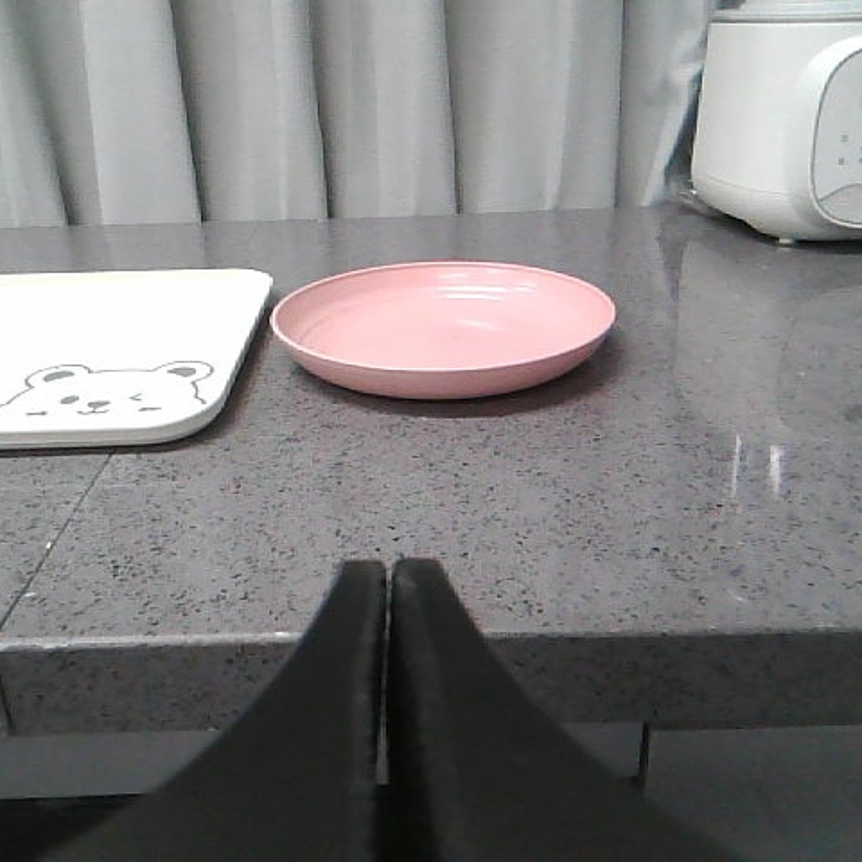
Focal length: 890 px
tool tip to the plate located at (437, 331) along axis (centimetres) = 43
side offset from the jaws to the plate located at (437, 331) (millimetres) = right by 34
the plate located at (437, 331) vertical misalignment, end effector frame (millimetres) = down by 84
